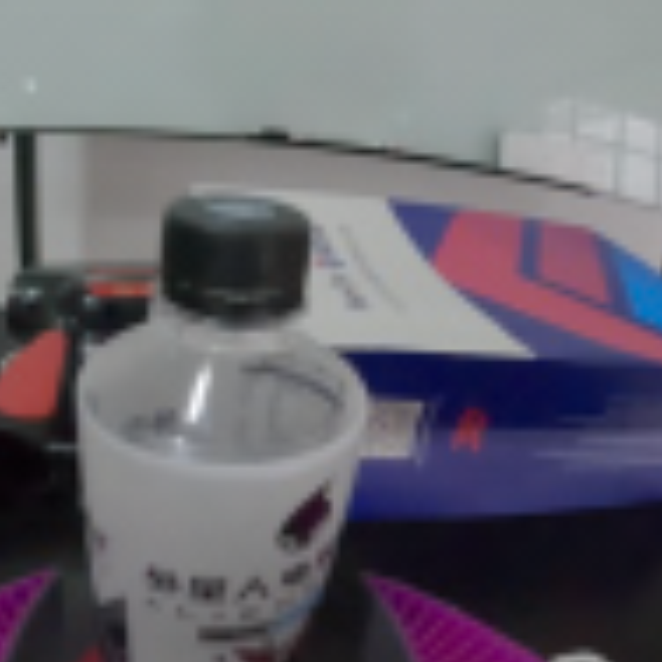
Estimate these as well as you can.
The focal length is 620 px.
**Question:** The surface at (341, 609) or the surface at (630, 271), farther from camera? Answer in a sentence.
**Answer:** The surface at (630, 271) is further.

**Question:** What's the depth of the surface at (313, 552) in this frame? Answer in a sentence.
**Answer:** It's roughly 13.1 centimetres from the lens.

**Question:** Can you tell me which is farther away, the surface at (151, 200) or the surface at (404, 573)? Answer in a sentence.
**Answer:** That would be the surface at (151, 200).

